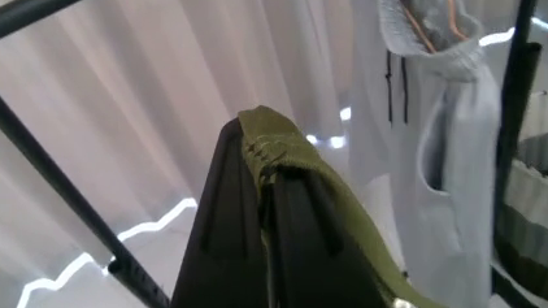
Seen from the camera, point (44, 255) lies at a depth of 138.7 cm.
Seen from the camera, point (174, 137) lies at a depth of 137.4 cm.
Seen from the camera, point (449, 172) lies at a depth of 47.0 cm.
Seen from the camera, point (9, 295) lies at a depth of 140.1 cm.
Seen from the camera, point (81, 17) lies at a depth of 98.0 cm.
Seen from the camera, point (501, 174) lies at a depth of 94.5 cm.
